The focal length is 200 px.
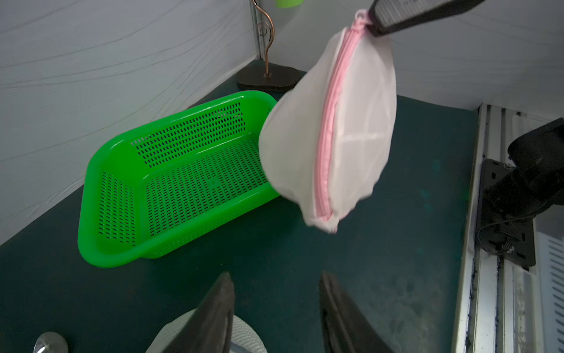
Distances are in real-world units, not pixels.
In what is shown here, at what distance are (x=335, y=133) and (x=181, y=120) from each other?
0.397m

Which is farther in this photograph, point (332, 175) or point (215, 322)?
point (332, 175)

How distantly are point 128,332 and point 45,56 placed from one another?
46.2 cm

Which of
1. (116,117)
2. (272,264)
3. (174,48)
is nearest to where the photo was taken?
(272,264)

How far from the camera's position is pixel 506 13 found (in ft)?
1.362

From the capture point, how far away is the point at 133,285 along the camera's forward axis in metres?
0.320

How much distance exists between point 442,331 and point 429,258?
91mm

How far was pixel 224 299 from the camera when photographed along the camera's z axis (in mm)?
84

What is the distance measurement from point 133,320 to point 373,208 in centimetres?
42.4

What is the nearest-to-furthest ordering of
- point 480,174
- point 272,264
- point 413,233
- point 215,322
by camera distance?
point 215,322, point 272,264, point 413,233, point 480,174

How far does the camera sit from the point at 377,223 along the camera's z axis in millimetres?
365

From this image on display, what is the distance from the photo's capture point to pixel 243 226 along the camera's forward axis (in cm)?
37.1

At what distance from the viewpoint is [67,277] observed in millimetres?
330

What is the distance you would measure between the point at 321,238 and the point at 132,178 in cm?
39.9

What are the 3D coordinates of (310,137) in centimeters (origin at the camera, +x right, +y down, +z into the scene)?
(1.9, -2.5, 13.5)

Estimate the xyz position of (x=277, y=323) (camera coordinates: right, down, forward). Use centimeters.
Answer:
(-0.7, 19.4, 28.7)

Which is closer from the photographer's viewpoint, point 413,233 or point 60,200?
point 413,233

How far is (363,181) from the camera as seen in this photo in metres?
0.152

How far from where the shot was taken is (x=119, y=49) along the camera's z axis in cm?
42.9

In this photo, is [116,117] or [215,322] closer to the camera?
[215,322]

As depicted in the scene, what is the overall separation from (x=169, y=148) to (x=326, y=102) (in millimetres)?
420

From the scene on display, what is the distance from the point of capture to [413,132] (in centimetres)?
49.3

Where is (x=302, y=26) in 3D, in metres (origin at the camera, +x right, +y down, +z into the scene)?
(0.066, -0.462, 0.649)
